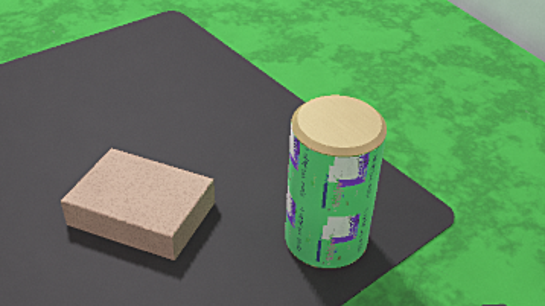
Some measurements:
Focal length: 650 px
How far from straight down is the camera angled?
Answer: 49°
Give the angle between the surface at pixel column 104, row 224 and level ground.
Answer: 90°
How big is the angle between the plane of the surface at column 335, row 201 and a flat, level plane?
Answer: 90°
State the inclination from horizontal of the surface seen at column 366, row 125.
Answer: 0°
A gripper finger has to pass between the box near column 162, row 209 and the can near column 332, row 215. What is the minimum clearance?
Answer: 6.7 cm
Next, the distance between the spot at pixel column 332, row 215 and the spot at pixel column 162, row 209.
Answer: 13.6 cm
